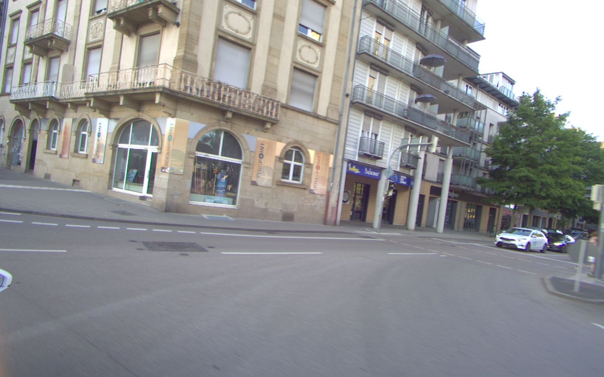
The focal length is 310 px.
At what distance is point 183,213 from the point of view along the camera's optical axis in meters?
13.1

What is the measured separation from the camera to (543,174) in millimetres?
26838

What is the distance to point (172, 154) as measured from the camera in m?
12.8

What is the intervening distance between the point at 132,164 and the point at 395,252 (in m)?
14.4

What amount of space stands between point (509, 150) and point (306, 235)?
82.8 ft

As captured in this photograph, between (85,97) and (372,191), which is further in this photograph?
(372,191)

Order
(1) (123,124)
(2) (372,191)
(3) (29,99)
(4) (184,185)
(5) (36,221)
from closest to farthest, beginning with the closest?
(5) (36,221), (4) (184,185), (1) (123,124), (3) (29,99), (2) (372,191)

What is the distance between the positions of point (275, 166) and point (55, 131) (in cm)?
1441

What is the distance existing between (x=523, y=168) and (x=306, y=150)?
865 inches

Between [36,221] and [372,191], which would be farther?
[372,191]

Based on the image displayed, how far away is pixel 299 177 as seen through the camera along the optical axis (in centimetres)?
1682

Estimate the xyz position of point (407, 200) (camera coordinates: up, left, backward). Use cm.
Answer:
(-31, -937, -2799)

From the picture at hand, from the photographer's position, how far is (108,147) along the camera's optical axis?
15.3 metres

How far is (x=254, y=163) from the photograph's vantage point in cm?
1482

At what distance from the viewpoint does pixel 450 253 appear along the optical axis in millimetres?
12969

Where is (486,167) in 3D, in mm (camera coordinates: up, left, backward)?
(3208, -20988, -35524)

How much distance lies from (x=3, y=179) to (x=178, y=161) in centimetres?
1090

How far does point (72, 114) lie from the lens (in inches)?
687

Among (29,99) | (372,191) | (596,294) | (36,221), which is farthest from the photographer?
(372,191)

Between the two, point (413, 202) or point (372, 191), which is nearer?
point (413, 202)

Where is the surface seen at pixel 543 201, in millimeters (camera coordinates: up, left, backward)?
(-385, -20980, -27156)

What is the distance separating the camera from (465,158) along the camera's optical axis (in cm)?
3034

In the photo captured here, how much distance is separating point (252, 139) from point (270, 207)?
334 cm
